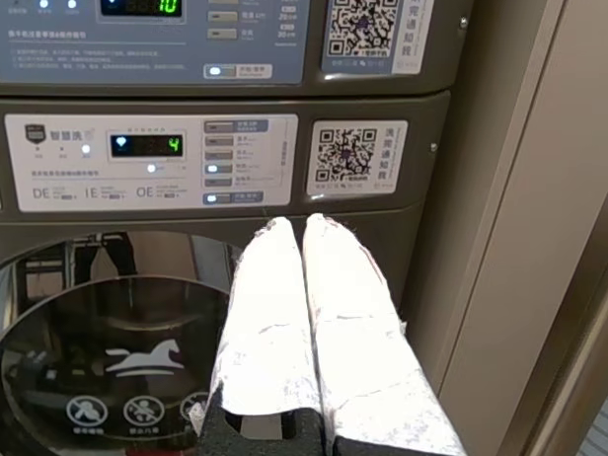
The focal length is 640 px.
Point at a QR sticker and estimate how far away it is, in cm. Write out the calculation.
Location: (365, 7)
Endpoints: (330, 20), (396, 24)
Size in pixels = sqrt((396 - 330)^2 + (24 - 20)^2) = 66 px
Real size: about 6.4 cm
Depth = focal length * real size / size in pixels = 640 * 6.4 / 66 = 62.1 cm
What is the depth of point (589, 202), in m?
0.700
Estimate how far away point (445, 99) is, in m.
0.664
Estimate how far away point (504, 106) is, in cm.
65.2
